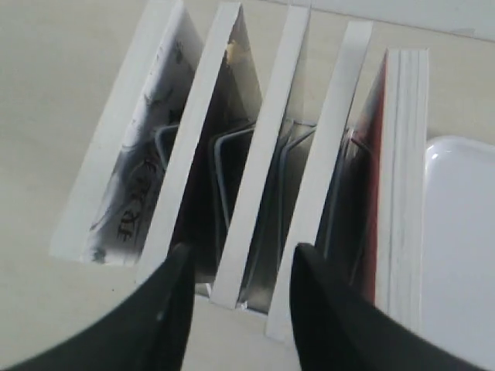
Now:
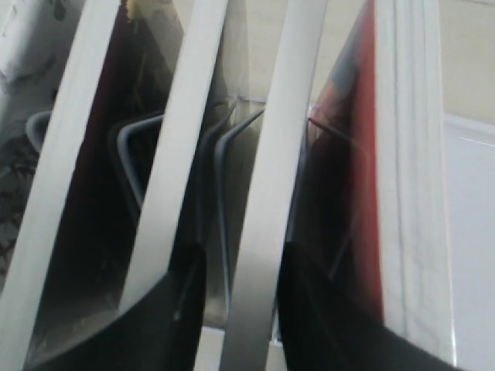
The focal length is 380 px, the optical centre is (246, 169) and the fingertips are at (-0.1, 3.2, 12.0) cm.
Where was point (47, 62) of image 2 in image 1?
[169, 92]
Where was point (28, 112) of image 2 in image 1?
[156, 125]
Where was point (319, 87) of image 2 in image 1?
[356, 115]
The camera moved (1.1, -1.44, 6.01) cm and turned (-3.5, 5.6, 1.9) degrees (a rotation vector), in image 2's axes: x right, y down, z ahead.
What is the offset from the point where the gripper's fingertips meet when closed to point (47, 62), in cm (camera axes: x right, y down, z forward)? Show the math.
Same point in image 1: (169, 92)
Lens distortion: small
Without the rotation = (169, 92) rotated by (3.5, -5.6, -1.9) degrees = (125, 69)
Disparity in x = 125 − 47 = 78 px
Pixels from centre = 125 − 246 = -121 px
Depth = (focal length × move right − pixels from centre × move ahead) ÷ disparity = (380 × 1.1 − (-121) × 6.01) ÷ 78 = (418 − (-727.21)) ÷ 78 = 1145.21 ÷ 78 = 14.7 cm
Right of the camera ≈ -7.6 cm
Down from the camera ≈ -4.0 cm
Offset = (right, down, depth) − fingertips = (-7.6, -4.0, 14.7) − (-0.1, 3.2, 12.0) = (-7.5, -7.2, 2.7) cm
Between the fingers? no
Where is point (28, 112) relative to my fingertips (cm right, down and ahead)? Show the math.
Same point in image 1: (156, 125)
Lens distortion: small
Without the rotation = (156, 125) rotated by (3.5, -5.6, -1.9) degrees = (113, 103)
Disparity in x = 113 − 28 = 85 px
Pixels from centre = 113 − 246 = -133 px
Depth = (focal length × move right − pixels from centre × move ahead) ÷ disparity = (380 × 1.1 − (-133) × 6.01) ÷ 85 = (418 − (-799.33)) ÷ 85 = 1217.33 ÷ 85 = 14.3 cm
Right of the camera ≈ -8.0 cm
Down from the camera ≈ -2.1 cm
Offset = (right, down, depth) − fingertips = (-8.0, -2.1, 14.3) − (-0.1, 3.2, 12.0) = (-7.9, -5.3, 2.3) cm
Between the fingers? no
